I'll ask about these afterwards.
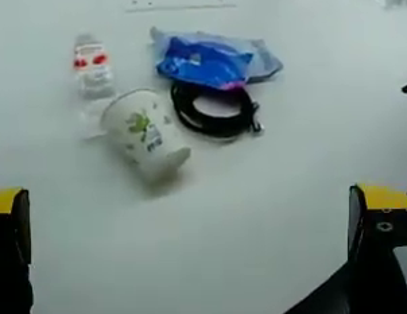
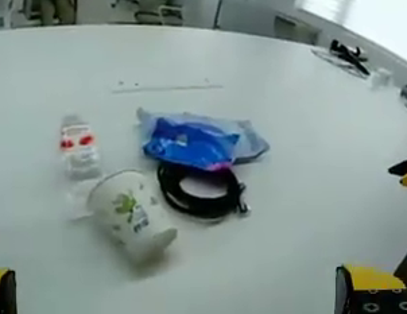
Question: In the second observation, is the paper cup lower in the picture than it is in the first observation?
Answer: yes

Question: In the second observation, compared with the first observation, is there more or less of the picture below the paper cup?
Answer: less

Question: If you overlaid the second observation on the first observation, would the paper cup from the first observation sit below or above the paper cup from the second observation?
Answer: above

